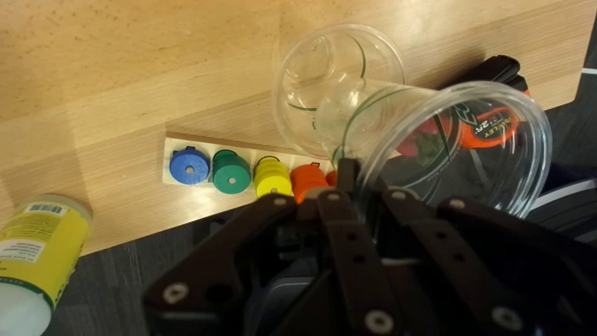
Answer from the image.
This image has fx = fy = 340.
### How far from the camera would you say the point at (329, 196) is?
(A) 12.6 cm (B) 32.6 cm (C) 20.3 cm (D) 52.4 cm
A

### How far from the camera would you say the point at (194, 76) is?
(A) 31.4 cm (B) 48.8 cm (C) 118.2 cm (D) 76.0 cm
A

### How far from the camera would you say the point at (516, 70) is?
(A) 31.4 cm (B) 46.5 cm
A

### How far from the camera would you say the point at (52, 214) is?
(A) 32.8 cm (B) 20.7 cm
A

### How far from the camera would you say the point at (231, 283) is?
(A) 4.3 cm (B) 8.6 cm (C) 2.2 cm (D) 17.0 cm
B

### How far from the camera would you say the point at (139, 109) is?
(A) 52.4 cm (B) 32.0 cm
B

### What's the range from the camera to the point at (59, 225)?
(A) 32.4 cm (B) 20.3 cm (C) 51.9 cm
A

